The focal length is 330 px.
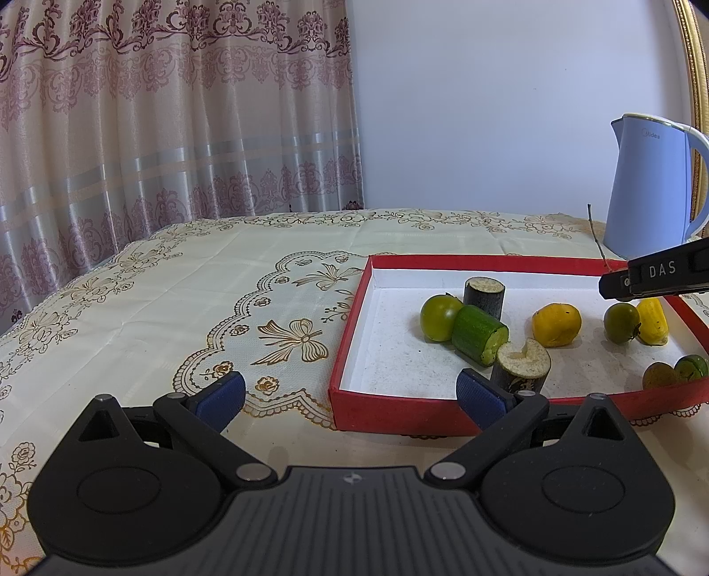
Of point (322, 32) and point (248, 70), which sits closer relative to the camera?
point (248, 70)

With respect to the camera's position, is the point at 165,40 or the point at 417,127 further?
the point at 417,127

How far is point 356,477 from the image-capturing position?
5.8 cm

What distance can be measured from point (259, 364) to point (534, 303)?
25.3 cm

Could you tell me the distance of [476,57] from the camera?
2.864 ft

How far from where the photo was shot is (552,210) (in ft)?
3.266

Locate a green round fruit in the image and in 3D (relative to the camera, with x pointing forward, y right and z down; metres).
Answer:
(438, 317), at (0.234, 0.062, 0.016)

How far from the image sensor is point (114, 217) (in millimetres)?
647

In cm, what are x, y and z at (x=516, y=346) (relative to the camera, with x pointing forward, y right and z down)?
(18.3, 9.9, 3.1)

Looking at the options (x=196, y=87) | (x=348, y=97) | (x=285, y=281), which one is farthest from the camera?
(x=348, y=97)

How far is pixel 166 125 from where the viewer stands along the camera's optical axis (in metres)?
0.705

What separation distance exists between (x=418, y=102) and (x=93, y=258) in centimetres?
116.8

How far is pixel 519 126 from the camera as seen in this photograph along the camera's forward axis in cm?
92.2

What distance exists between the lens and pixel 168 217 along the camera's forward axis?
80.7 centimetres

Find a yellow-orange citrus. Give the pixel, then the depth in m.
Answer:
(556, 324), 0.223 m

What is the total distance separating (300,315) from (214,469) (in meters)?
0.245

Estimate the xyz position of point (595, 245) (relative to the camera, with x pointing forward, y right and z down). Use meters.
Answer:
(0.427, 0.392, -0.079)

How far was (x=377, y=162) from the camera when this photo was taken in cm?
127.5

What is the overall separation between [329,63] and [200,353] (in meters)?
1.272
